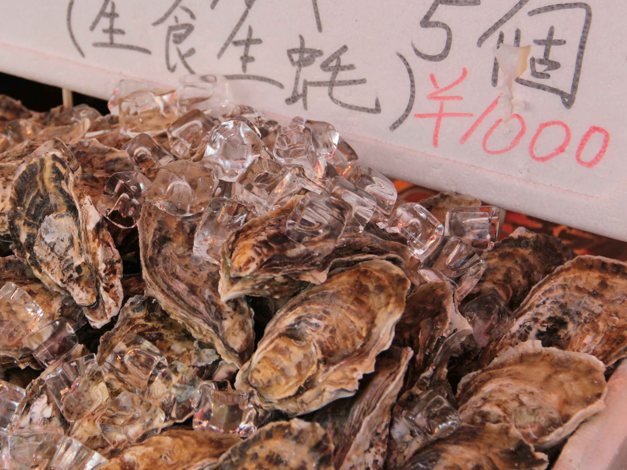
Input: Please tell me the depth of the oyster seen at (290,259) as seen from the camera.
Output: 42.1cm.
